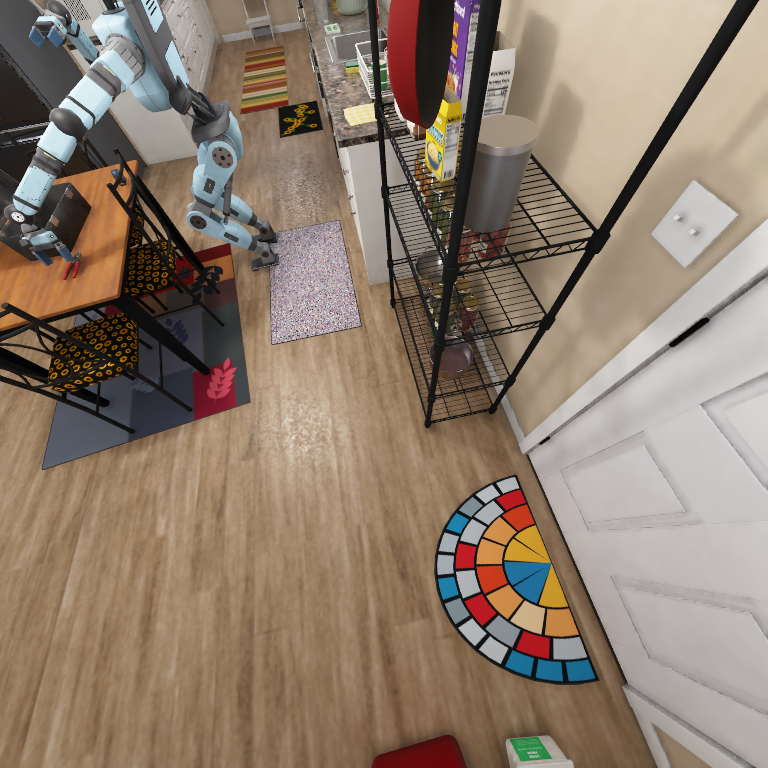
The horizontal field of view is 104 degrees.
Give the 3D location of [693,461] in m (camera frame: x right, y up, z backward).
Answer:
(0.725, -0.181, -0.699)

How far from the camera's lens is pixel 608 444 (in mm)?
958

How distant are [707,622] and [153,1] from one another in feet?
10.078

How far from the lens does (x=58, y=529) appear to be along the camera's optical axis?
1559 millimetres

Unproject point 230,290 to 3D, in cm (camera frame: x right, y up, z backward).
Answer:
(-117.7, 71.7, -228.8)

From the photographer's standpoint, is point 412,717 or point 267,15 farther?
point 267,15

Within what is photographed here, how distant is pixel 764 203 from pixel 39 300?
7.367 ft

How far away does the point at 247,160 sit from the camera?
3.213 meters

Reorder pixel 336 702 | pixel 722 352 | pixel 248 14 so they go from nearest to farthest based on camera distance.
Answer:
pixel 722 352, pixel 336 702, pixel 248 14

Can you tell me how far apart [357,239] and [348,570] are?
2.321 m

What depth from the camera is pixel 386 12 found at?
227.6 centimetres

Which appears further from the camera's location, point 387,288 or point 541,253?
point 387,288

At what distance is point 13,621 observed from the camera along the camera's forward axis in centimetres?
138.1

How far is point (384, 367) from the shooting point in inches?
73.49

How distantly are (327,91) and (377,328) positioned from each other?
1.340 m

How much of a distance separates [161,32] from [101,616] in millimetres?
2732

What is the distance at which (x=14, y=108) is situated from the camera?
2.199 metres

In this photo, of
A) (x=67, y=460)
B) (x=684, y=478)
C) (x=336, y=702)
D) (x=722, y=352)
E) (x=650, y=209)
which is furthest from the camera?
(x=67, y=460)

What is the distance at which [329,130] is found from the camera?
11.114 ft

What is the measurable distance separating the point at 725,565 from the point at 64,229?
8.702ft

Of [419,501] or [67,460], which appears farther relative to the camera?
[67,460]

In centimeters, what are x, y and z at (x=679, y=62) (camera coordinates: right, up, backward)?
(55.6, 60.5, -56.2)

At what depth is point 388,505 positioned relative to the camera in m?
1.490
